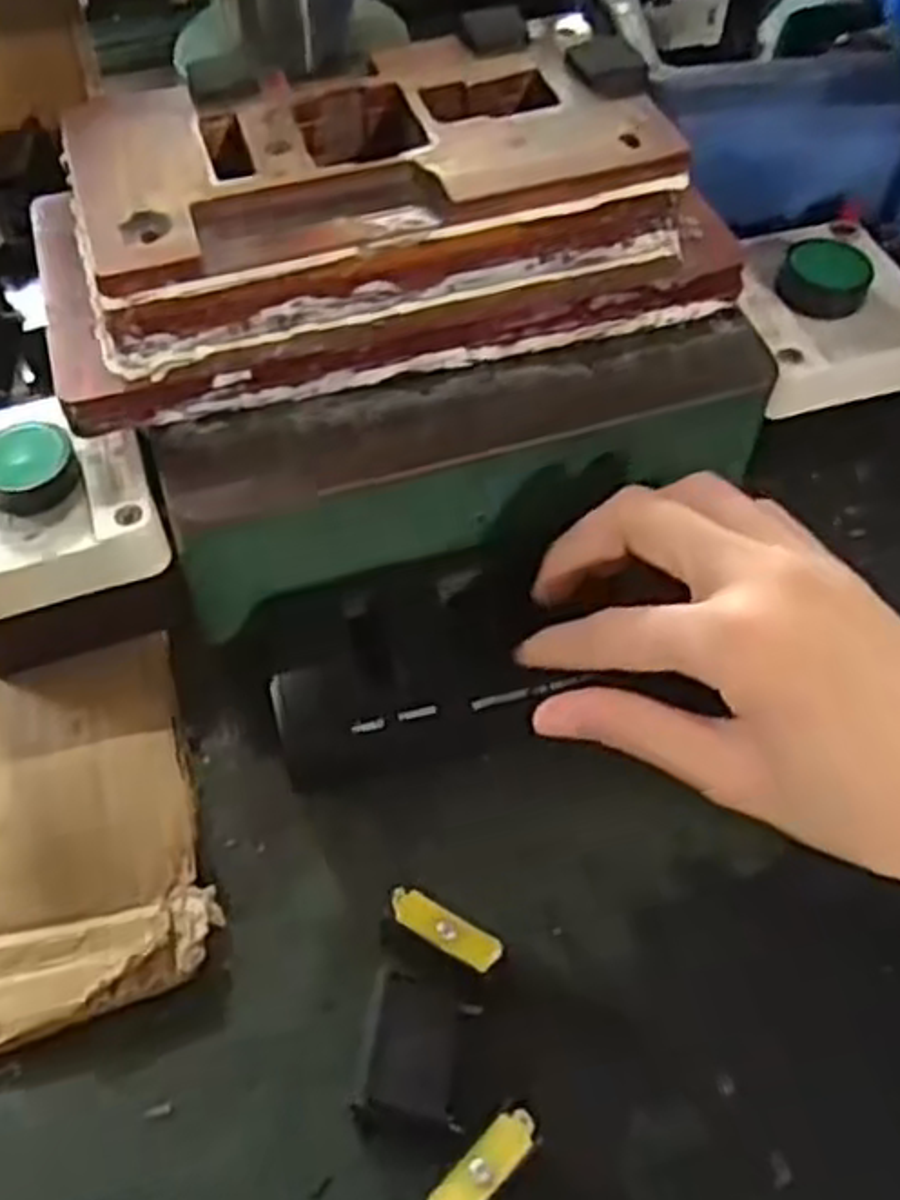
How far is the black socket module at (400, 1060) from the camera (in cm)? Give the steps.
Edge pixels: (406, 972), (406, 1127)
Actual size ≈ 3.9 cm
Size in the image = 1127 − 972 = 155 px
Focal length ≈ 1150 px
Distance from the camera = focal length × actual size / size in the image = 1150 × 3.9 / 155 = 28.9 cm
